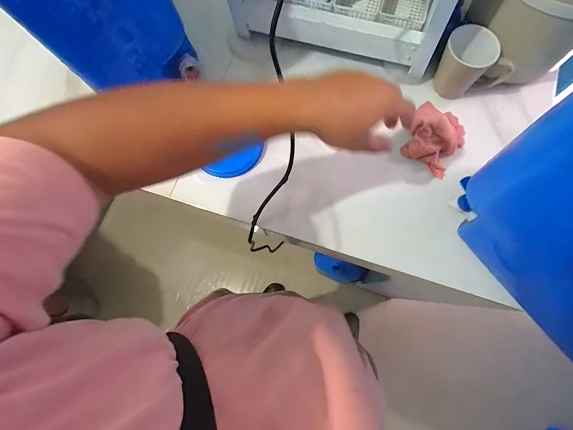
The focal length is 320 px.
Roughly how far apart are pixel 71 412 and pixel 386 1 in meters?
0.662

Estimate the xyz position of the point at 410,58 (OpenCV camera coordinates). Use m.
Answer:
(0.213, -0.267, 0.513)

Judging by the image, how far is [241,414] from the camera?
0.252 meters

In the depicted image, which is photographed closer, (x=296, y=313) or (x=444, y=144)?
(x=296, y=313)

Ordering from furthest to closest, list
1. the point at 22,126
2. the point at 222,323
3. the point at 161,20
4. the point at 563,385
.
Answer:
the point at 563,385 > the point at 161,20 > the point at 222,323 > the point at 22,126

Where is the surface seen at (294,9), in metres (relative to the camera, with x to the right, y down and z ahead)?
(0.016, -0.340, 0.514)

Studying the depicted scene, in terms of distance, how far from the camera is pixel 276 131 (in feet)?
1.010

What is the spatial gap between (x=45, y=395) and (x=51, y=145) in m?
0.169

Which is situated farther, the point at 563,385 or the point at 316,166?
the point at 563,385

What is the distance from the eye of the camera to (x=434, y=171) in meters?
0.517

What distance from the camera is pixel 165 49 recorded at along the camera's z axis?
0.485 metres

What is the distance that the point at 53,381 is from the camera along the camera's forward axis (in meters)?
0.193

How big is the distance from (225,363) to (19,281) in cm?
17.0

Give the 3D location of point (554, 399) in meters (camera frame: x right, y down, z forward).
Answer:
(1.033, 0.707, 1.151)

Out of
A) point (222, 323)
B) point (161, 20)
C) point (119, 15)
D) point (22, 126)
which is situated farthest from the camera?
point (161, 20)

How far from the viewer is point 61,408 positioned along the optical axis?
0.184 meters

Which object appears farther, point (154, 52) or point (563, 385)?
point (563, 385)

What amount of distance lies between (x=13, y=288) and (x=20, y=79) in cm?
67.0

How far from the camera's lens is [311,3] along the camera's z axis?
522 millimetres

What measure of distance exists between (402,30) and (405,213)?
301 millimetres

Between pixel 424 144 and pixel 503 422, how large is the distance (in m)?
1.475

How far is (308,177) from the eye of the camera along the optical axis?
1.733 ft

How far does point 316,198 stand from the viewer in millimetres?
535
